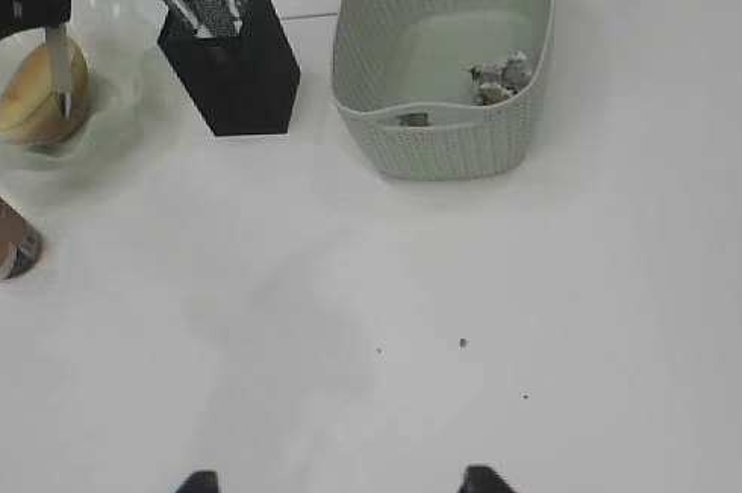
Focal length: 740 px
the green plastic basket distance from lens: 64.4 cm
